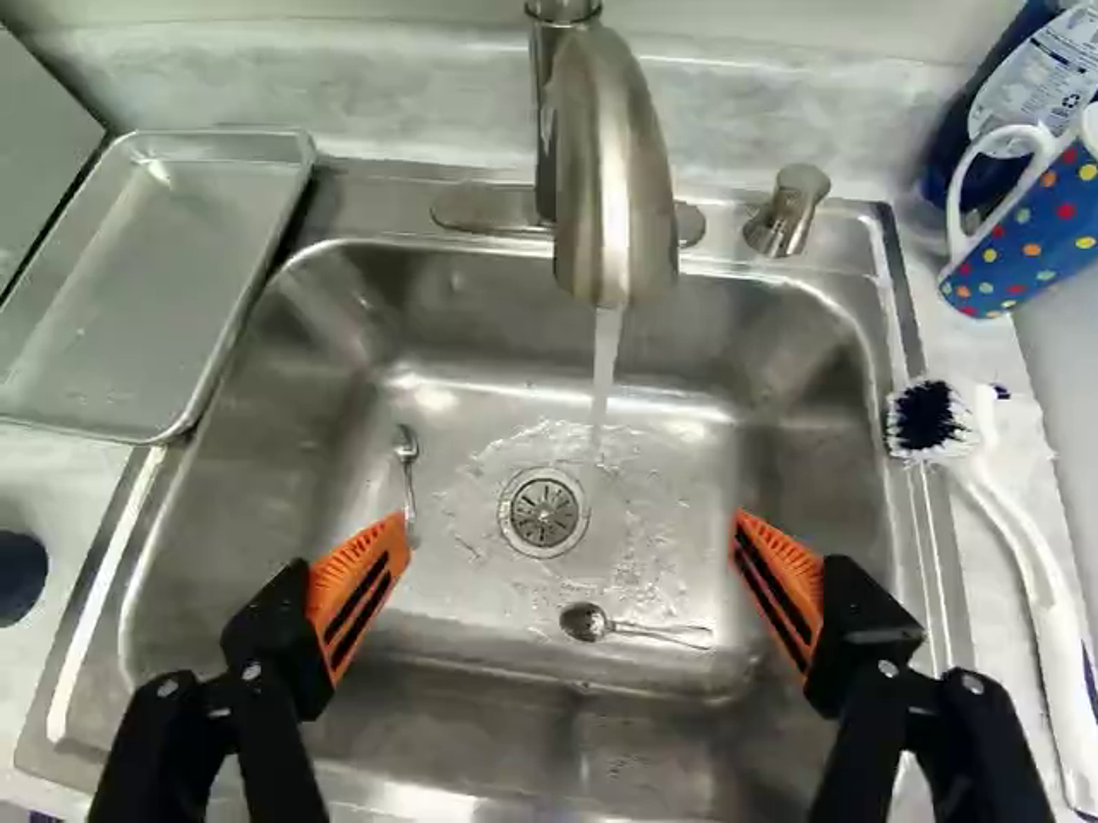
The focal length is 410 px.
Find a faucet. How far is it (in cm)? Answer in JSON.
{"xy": [613, 170], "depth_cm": 14.8}
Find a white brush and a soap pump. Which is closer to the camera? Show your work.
White brush: pixel (1028, 568), depth ≈ 27.0 cm
Soap pump: pixel (790, 211), depth ≈ 33.9 cm
Depths: 27.0 < 33.9
Closer to the camera: white brush
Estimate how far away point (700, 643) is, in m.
0.454
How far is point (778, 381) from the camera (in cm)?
44.2
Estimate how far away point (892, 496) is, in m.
0.301
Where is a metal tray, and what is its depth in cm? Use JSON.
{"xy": [146, 285], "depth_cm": 37.3}
